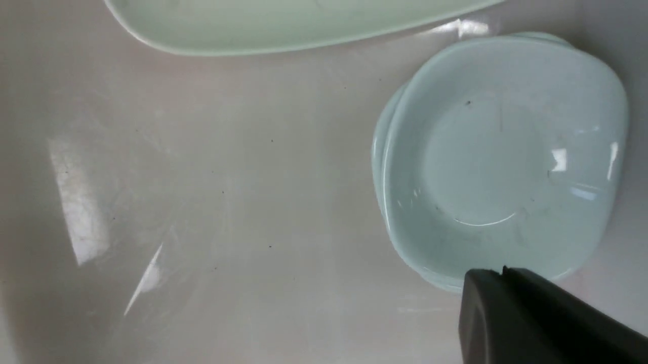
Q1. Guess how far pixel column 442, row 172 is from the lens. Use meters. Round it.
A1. It's 0.26m away.

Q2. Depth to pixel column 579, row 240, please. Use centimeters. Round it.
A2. The depth is 25cm.

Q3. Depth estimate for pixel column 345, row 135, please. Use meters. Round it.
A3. It's roughly 0.25m from the lens.

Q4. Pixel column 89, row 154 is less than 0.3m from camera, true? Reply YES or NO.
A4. YES.

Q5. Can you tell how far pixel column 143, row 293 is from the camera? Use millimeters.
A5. Around 253mm.

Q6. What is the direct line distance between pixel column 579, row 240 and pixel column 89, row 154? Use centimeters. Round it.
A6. Roughly 26cm.

